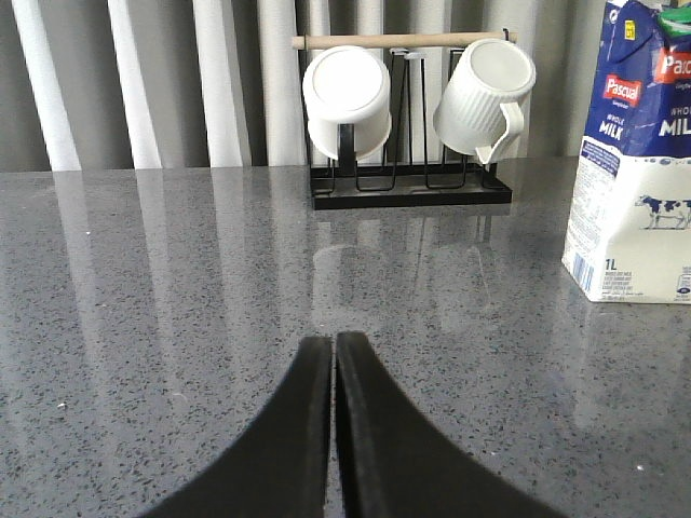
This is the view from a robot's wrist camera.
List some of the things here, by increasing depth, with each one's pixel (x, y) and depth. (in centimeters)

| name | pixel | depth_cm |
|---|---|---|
| blue white milk carton | [628, 236] | 36.0 |
| white mug | [343, 84] | 51.4 |
| white mug | [478, 113] | 53.1 |
| black metal dish rack | [342, 182] | 65.3 |

